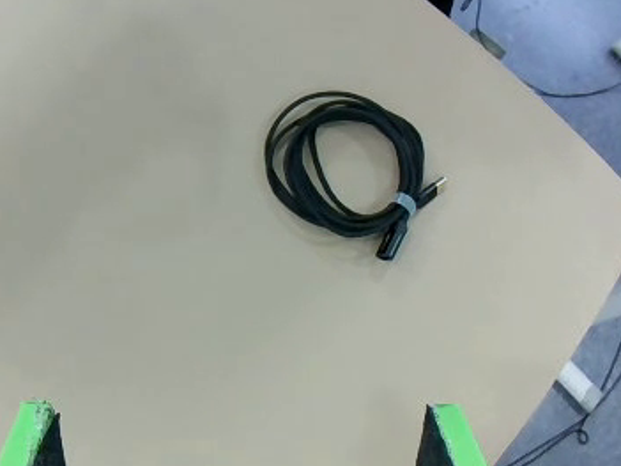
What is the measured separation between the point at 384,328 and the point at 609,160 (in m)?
1.456

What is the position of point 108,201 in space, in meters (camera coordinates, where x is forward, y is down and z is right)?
(0.485, -0.026, -0.157)

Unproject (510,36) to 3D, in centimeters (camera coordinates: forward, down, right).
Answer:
(175.9, -56.9, 59.5)

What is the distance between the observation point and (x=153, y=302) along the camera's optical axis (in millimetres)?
468

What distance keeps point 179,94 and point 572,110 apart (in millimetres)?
1487

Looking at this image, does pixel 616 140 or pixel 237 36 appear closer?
pixel 237 36

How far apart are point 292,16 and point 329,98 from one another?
0.091 metres

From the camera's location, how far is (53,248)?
0.465m

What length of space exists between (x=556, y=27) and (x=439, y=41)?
1.439m

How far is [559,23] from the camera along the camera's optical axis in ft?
5.945

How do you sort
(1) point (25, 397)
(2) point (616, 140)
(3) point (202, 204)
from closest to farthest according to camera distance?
1. (1) point (25, 397)
2. (3) point (202, 204)
3. (2) point (616, 140)

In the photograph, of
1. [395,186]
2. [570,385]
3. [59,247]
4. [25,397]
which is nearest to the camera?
[25,397]

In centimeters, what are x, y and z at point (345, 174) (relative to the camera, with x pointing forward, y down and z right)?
(53.0, -4.8, 3.0)

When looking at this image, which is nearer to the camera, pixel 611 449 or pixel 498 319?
pixel 498 319

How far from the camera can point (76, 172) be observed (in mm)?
487

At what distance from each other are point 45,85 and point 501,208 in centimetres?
40.9

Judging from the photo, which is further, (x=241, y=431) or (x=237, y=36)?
(x=237, y=36)

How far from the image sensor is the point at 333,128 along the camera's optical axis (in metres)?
0.541

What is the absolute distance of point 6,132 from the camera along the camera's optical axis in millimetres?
487

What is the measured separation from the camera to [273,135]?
523 mm

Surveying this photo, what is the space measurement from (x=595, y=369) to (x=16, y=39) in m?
1.446

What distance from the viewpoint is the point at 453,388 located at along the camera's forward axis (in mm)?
490

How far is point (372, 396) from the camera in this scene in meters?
0.477
